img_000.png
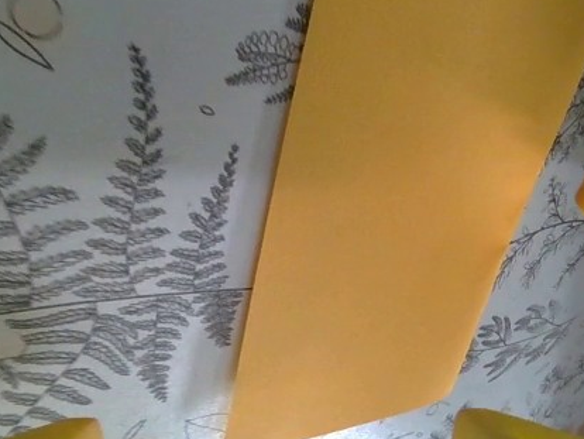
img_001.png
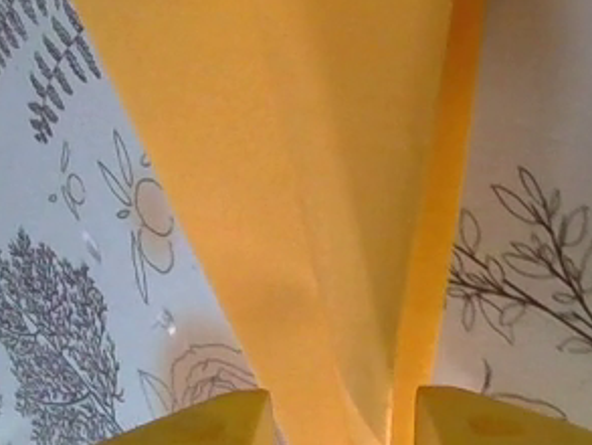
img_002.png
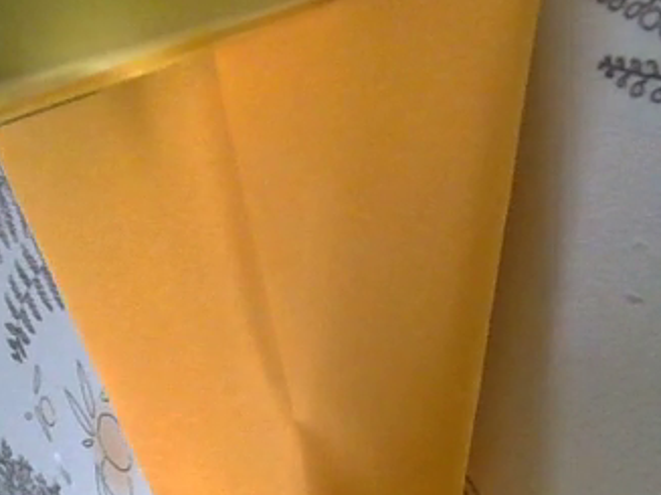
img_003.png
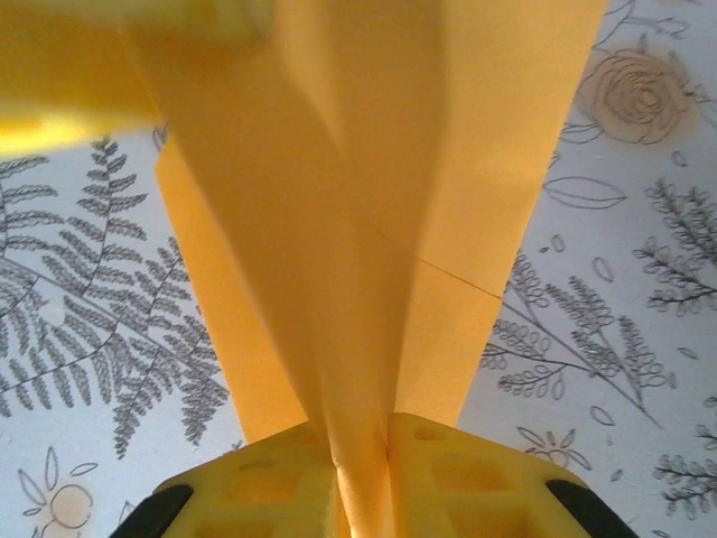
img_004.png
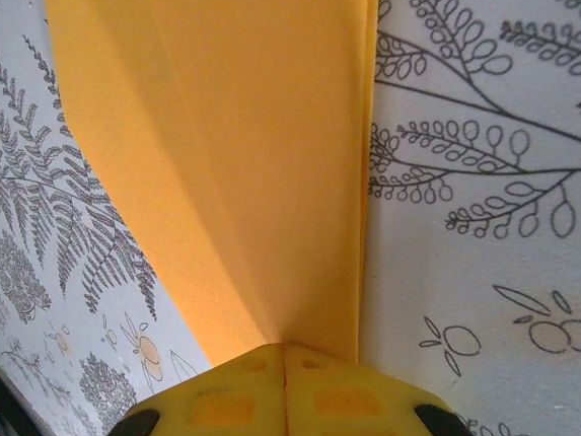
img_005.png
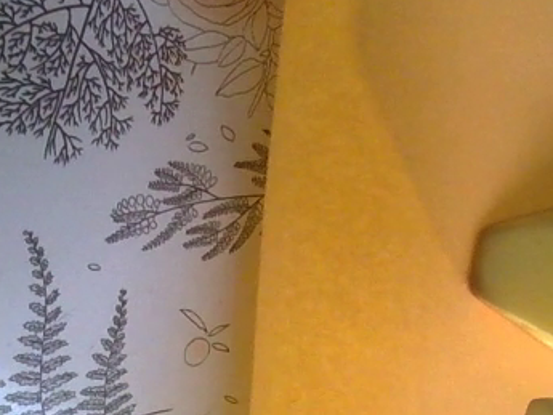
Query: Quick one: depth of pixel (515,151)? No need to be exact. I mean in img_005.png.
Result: Approx. 13 cm.
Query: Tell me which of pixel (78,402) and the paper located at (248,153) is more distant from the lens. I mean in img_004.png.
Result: Pixel (78,402).
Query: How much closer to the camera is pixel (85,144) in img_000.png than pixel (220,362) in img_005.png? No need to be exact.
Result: 8 cm.
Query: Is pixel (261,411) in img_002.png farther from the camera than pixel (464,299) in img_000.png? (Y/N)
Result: N.
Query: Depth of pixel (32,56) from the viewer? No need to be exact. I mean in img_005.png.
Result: Approx. 12 cm.
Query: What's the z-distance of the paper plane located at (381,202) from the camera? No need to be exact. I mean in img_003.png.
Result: Approx. 11 cm.
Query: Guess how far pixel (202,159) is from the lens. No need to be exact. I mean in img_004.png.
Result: Approx. 9 cm.
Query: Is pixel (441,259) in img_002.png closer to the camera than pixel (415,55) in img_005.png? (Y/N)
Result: Y.
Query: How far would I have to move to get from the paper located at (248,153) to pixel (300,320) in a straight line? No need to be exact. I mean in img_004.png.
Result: Approx. 4 cm.
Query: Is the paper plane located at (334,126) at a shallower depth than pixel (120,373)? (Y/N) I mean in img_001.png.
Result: Y.
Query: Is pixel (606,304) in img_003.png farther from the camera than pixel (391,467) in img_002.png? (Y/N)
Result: Y.
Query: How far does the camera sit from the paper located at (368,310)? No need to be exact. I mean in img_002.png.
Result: Approx. 8 cm.
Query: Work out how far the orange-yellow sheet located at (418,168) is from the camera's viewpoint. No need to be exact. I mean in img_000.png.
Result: Approx. 14 cm.
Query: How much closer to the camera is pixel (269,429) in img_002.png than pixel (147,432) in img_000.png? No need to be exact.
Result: 3 cm.
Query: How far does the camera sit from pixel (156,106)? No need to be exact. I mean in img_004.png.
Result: Approx. 9 cm.
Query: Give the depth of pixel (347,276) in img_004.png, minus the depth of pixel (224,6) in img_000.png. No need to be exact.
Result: -2 cm.
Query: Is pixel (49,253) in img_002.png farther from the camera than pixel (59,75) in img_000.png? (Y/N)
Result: Y.
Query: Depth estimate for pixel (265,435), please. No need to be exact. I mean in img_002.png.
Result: Approx. 9 cm.
